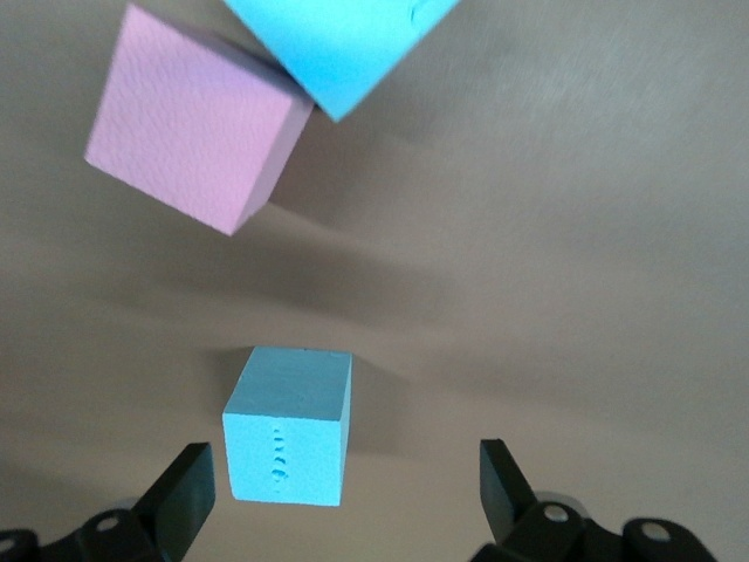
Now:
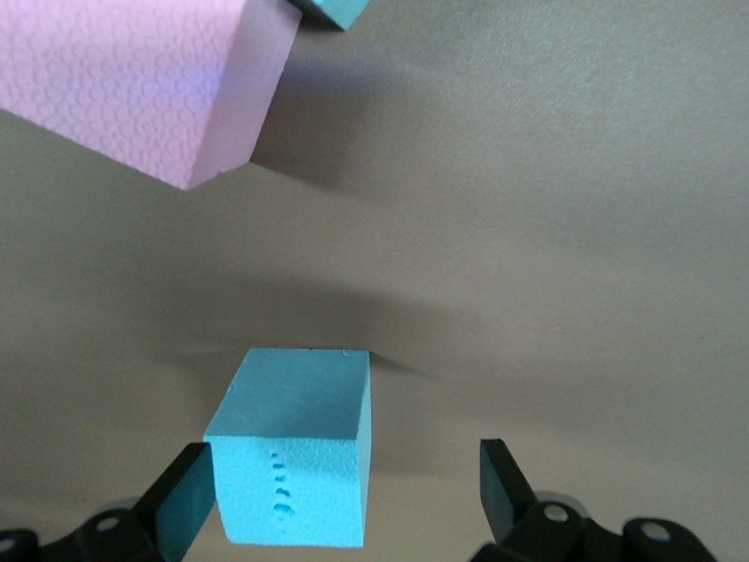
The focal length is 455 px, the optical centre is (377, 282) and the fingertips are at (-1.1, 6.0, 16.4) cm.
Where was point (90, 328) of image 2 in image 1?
[126, 328]
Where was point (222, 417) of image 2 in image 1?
[236, 400]
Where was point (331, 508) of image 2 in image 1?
[317, 474]
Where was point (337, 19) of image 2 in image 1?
[333, 116]
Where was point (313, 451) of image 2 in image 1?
[305, 428]
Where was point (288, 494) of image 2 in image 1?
[284, 462]
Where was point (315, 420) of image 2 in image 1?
[308, 405]
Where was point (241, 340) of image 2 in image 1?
[248, 340]
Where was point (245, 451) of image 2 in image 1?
[253, 426]
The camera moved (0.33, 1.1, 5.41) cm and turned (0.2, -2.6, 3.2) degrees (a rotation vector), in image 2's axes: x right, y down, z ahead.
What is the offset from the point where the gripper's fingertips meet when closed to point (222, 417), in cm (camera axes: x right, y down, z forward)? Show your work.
In image 1: (236, 400)
Lens distortion: small
Without the rotation = (236, 400) rotated by (-0.2, 2.6, -3.2) degrees = (265, 407)
Disparity in x = 265 − 222 = 43 px
Pixels from centre = 265 − 377 = -112 px
Depth = (focal length × move right − pixels from centre × move ahead) ÷ disparity = (455 × 0.33 − (-112) × 5.41) ÷ 43 = (150.15 − (-605.92)) ÷ 43 = 756.07 ÷ 43 = 17.6 cm
Right of the camera = (x − centre x) × depth ÷ focal length = (222 − 377) × 17.6 ÷ 455 = -6.0 cm
Down from the camera = (y − centre y) × depth ÷ focal length = (417 − 282) × 17.6 ÷ 455 = 5.2 cm
From the fingertips = (right, down, depth) − fingertips = (-6.0, 5.2, 17.6) − (-1.1, 6.0, 16.4) = (-4.9, -0.8, 1.2) cm
Would closing now pinch that exact spot? maybe
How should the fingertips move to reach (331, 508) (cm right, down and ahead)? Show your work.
In image 1: (317, 474)
Lens distortion: small
Without the rotation = (317, 474) rotated by (-0.2, 2.6, -3.2) degrees = (349, 477)
Disparity in y = 477 − 508 = -31 px
Pixels from centre = 477 − 282 = 195 px
Depth = (focal length × move down − pixels from centre × move ahead) ÷ disparity = (455 × 1.1 − 195 × 5.41) ÷ (-31) = (500.5 − 1054.95) ÷ (-31) = -554.45 ÷ (-31) = 17.9 cm
Right of the camera = (x − centre x) × depth ÷ focal length = (331 − 377) × 17.9 ÷ 455 = -1.8 cm
Down from the camera = (y − centre y) × depth ÷ focal length = (508 − 282) × 17.9 ÷ 455 = 8.9 cm
From the fingertips = (right, down, depth) − fingertips = (-1.8, 8.9, 17.9) − (-1.1, 6.0, 16.4) = (-0.7, 2.9, 1.5) cm
Would closing now pinch that exact spot? no
